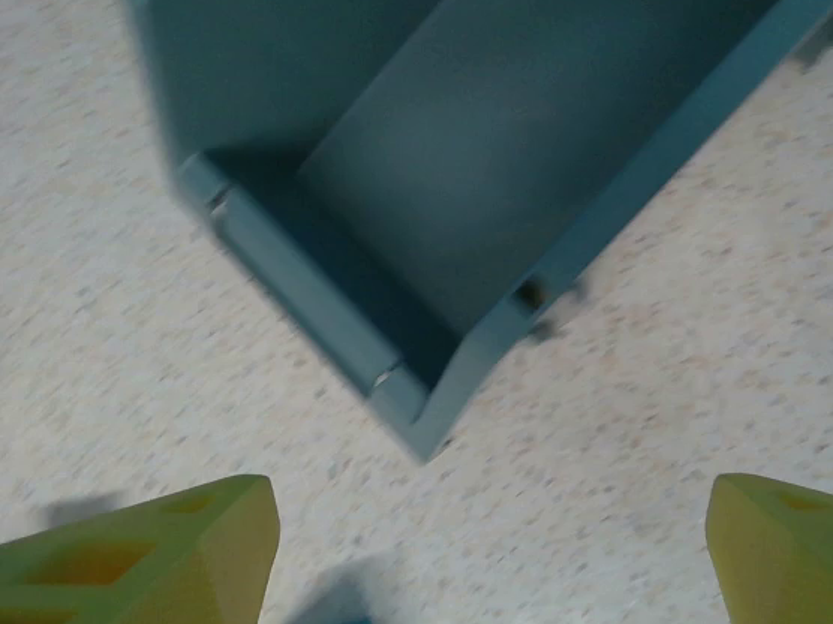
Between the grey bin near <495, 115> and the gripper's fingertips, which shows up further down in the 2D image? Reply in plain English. In the 2D image, the gripper's fingertips appear further down.
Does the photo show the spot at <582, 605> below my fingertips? Yes.
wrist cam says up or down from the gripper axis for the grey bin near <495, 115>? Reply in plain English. Aiming the end effector at the grey bin near <495, 115> requires, in the camera image, a move up.
